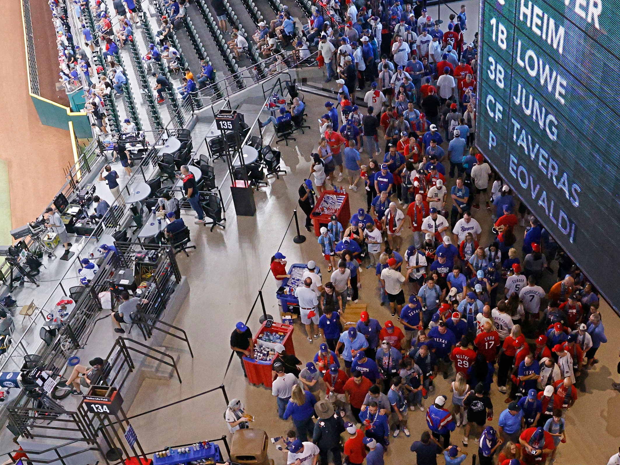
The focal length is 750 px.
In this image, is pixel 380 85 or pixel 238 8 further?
pixel 238 8

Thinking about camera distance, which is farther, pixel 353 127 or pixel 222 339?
pixel 353 127

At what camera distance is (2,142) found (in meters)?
34.8

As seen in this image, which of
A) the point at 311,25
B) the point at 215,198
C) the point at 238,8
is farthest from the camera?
the point at 238,8

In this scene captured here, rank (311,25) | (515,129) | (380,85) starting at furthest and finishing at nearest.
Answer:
(311,25), (380,85), (515,129)

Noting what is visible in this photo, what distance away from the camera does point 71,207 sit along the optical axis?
814 inches

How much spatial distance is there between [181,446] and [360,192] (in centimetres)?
802

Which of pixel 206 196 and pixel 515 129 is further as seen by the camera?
pixel 206 196

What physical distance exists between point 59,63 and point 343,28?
777 inches

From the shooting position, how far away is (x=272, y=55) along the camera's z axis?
24832 mm

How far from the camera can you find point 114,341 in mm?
14793

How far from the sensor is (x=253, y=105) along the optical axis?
2252 centimetres

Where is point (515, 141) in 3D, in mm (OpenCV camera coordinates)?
(3037, -1339, 10954)

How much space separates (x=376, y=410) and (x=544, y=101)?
15.9ft

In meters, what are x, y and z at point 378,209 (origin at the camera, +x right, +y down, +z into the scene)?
(1.40, -0.46, 15.23)

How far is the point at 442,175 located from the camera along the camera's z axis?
15.5 m

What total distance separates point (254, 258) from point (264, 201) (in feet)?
6.90

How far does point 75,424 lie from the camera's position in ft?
42.7

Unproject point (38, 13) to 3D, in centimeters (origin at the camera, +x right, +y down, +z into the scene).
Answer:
(-1537, -1238, 4297)

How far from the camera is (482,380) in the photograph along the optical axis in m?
11.7

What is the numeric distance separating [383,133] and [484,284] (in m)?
7.94

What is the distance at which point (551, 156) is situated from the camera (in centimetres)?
1002

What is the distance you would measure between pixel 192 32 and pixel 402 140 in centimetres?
1668
